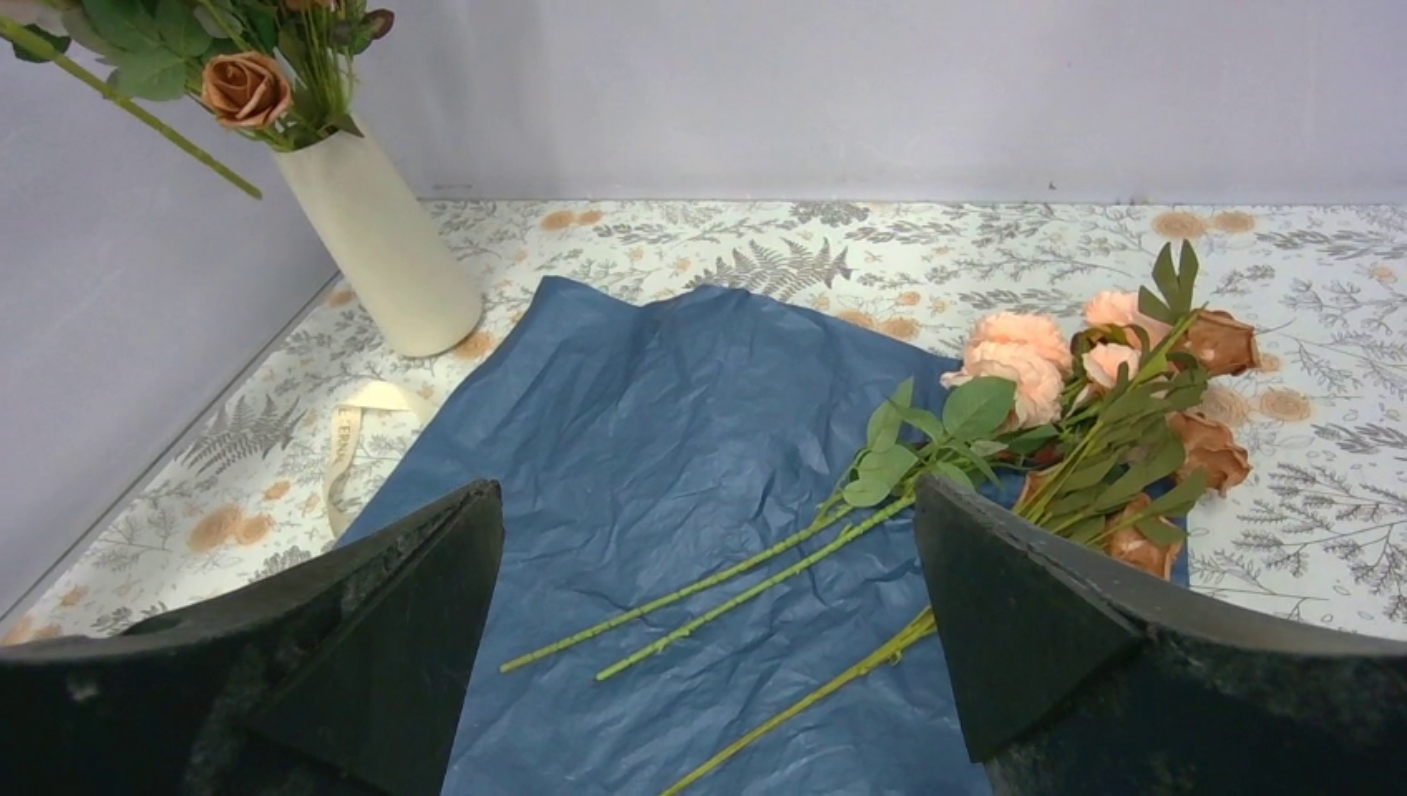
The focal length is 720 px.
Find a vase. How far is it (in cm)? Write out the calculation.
Pixel: (407, 277)
Opposite edges: (321, 141), (452, 345)
Apparent size = √((452 - 321)² + (345 - 141)²) = 242 px
Actual size ≈ 20.6 cm
Depth = focal length · actual size / apparent size = 720 · 20.6 / 242 = 61.3 cm
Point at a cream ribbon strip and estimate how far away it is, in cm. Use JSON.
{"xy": [384, 397], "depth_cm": 64.8}
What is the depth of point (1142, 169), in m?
0.622
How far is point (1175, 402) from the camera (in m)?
0.413
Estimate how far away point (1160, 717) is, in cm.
6.7
